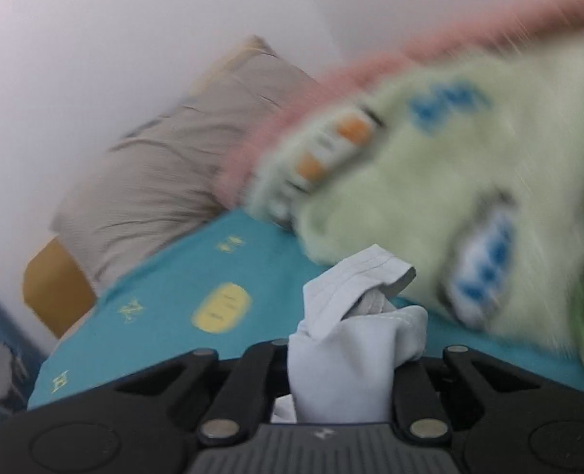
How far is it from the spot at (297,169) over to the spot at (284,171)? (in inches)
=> 0.8 in
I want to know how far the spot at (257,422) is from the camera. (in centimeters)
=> 6.1 cm
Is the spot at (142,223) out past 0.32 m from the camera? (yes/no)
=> yes
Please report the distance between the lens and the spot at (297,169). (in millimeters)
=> 365 mm
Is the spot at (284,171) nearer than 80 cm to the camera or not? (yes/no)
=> yes
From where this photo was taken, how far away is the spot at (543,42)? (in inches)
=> 7.7 in
